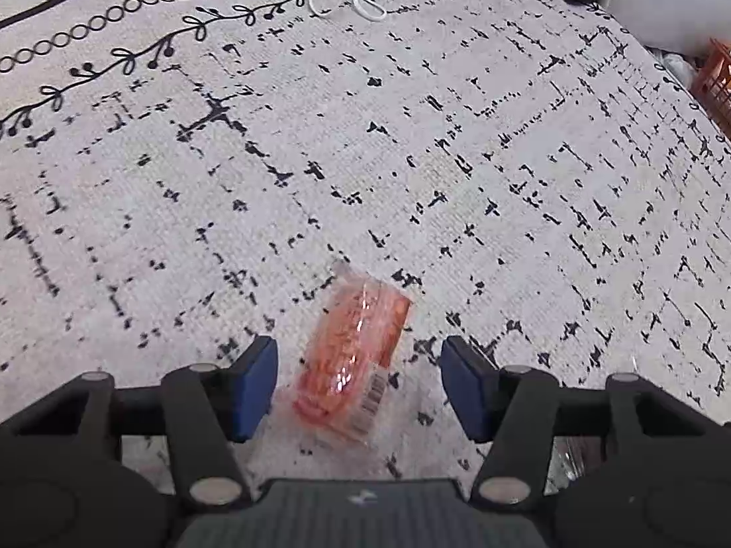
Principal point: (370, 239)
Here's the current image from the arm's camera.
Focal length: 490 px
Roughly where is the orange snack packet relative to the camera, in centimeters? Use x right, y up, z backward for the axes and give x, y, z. (-0.3, -4.2, -16.0)
